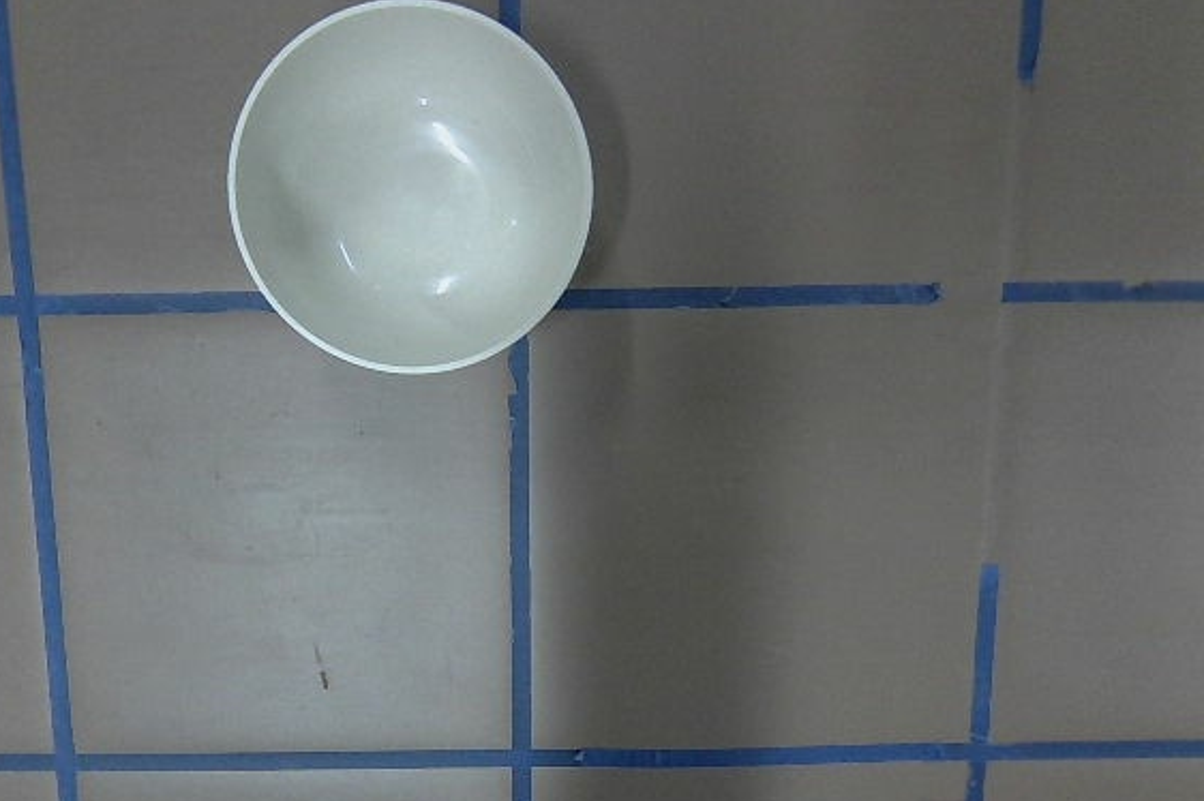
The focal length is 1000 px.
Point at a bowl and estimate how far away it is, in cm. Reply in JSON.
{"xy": [412, 183], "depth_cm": 47.9}
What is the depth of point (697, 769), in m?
0.54
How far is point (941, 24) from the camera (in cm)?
45.8
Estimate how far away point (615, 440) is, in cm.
50.5
